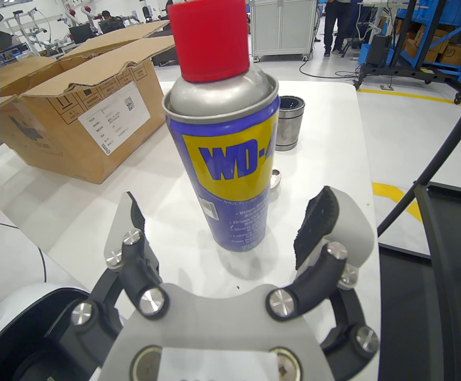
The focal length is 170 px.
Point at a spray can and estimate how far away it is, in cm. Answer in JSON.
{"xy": [221, 109], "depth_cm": 7.5}
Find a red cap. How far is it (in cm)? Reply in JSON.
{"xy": [210, 31], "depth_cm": 6.5}
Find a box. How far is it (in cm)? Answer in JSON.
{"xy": [79, 123], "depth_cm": 24.3}
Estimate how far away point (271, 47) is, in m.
2.926
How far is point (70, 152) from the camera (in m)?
0.246
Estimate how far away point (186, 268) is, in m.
0.184
